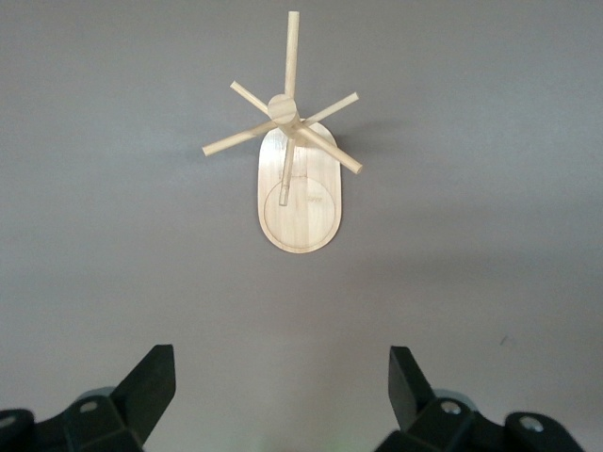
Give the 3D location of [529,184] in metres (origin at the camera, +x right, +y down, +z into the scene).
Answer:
(0.369, -0.076, 0.595)

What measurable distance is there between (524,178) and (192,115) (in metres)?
0.553

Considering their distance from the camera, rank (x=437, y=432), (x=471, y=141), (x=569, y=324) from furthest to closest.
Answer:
1. (x=569, y=324)
2. (x=471, y=141)
3. (x=437, y=432)

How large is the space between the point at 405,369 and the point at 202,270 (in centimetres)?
54.9

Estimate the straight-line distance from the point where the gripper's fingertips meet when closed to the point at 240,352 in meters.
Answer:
0.527

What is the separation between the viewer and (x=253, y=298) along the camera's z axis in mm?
640

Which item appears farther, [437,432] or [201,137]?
[201,137]

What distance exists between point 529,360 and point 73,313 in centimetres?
81.9

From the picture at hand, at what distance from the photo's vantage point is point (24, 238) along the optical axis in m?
0.635

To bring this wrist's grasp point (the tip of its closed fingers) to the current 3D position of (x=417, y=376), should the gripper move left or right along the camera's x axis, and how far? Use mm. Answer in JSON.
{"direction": "right", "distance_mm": 49}

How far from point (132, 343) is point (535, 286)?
2.358ft

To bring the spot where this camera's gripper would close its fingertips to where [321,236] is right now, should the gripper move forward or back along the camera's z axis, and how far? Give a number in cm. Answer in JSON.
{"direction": "forward", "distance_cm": 44.6}

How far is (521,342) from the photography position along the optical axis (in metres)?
0.637

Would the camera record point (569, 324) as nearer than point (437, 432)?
No

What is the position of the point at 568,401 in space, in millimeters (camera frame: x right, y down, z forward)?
(475, 309, 651)

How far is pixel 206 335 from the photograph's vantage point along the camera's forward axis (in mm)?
653

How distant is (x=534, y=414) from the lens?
99 mm

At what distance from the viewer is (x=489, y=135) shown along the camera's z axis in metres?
0.586

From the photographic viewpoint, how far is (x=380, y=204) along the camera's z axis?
60.8cm

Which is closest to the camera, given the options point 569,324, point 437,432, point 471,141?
point 437,432

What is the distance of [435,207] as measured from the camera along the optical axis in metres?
0.606

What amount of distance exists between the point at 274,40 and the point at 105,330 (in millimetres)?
581

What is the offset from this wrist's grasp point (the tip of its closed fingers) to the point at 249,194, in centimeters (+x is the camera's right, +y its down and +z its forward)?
(-8.2, -12.2, 44.8)

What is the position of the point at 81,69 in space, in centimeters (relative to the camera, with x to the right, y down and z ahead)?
(-36.3, -26.2, 58.8)

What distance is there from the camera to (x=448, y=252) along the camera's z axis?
0.617m

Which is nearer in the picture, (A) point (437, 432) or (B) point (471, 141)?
(A) point (437, 432)

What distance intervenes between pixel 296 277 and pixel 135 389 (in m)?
0.518
